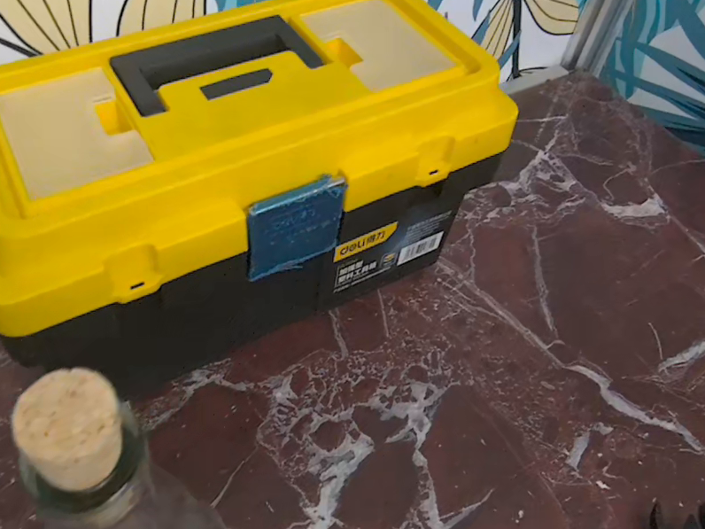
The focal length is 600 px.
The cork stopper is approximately 23 mm in width.
